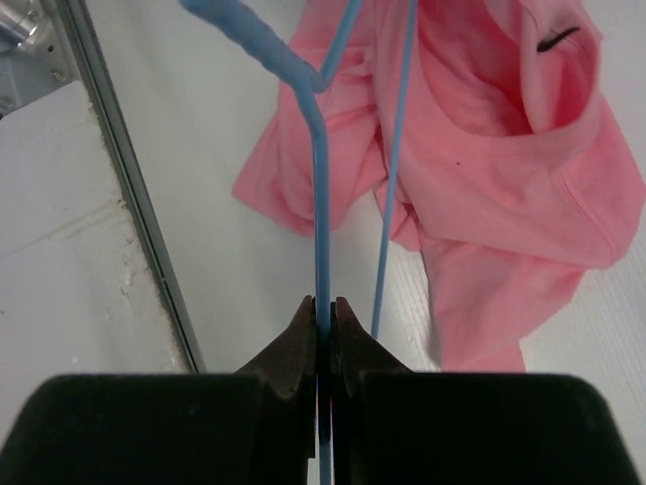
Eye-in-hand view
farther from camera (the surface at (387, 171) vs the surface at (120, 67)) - The surface at (120, 67).
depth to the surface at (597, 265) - 27 cm.
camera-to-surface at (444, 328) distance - 28 cm.
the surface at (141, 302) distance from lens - 34 cm.
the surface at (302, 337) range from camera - 10 cm.
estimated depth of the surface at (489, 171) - 29 cm.
